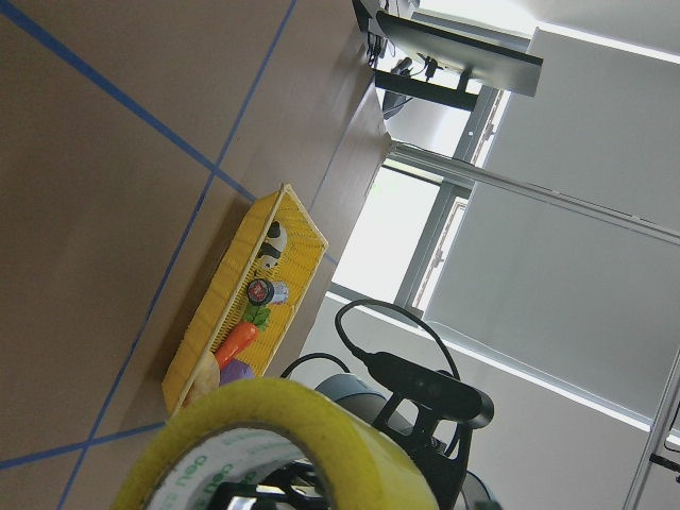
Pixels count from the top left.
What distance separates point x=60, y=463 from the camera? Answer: About 60.7 centimetres.
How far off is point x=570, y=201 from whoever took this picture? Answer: About 131.1 centimetres.
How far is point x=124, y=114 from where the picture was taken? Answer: About 49.6 centimetres.
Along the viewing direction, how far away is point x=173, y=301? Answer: About 70.8 centimetres.
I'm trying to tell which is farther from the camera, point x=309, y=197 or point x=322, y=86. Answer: Point x=309, y=197.
